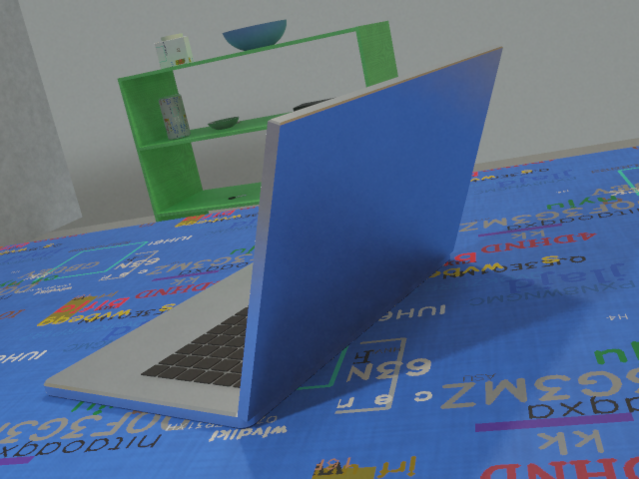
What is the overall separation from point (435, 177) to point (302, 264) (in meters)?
0.193

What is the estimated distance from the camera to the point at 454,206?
0.675m

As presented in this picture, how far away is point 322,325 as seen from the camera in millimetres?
518

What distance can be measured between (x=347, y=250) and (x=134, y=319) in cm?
32.1

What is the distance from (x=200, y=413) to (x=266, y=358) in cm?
7.1

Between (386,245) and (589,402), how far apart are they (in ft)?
0.646

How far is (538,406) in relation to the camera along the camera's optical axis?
432 millimetres

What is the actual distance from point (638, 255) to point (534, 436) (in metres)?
0.289

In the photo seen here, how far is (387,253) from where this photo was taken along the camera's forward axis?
0.575 m

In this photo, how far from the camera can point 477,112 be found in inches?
25.01

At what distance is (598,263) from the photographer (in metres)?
0.631

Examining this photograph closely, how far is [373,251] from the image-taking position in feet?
1.802

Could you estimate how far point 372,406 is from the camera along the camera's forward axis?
0.473m

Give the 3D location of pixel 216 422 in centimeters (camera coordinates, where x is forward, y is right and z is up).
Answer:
(48.9, -6.8, -12.1)

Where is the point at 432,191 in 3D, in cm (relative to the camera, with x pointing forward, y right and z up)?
(61.0, 9.3, 4.0)

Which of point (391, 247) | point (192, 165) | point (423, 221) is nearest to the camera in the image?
point (391, 247)

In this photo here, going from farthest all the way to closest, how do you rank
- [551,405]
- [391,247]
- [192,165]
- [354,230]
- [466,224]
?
[192,165], [466,224], [391,247], [354,230], [551,405]

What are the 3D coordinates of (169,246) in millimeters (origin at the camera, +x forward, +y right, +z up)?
(1024, -208, -10)

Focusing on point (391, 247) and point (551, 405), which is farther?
point (391, 247)

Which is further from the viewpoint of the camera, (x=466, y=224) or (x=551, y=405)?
(x=466, y=224)

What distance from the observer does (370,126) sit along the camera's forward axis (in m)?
0.469

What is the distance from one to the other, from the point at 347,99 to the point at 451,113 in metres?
0.174
